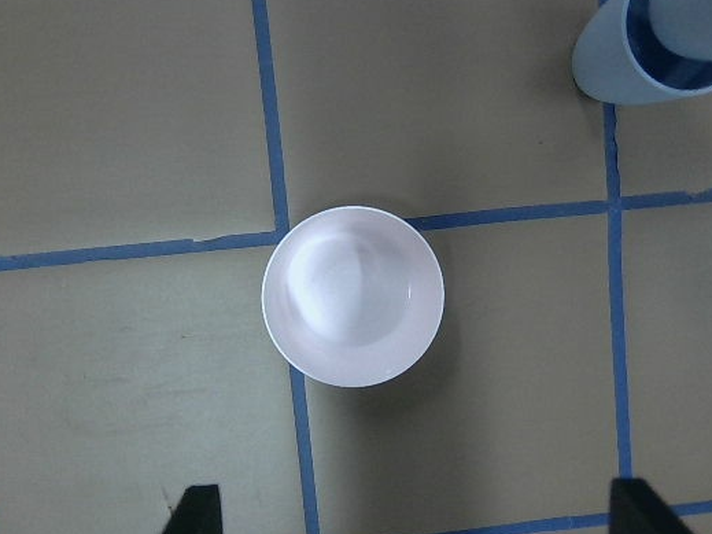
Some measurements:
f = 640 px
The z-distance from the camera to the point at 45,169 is 44 cm.
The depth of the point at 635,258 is 46 cm.
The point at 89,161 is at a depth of 44 cm.
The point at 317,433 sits 47 cm from the camera.
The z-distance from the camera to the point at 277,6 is 44 cm.
